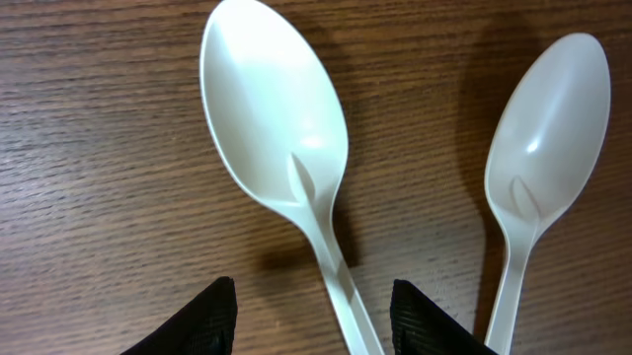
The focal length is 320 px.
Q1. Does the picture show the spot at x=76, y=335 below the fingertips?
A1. Yes.

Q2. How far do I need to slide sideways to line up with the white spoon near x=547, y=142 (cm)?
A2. The lateral offset of the white spoon near x=547, y=142 from the gripper fingertips is 7.4 cm to the right.

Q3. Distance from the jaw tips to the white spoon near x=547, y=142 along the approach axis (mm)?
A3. Counting only the direction the gripper points, the white spoon near x=547, y=142 is ahead of the jaw tips by 25 mm.

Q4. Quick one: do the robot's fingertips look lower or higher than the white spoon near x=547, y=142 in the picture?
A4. The robot's fingertips are lower in the picture.

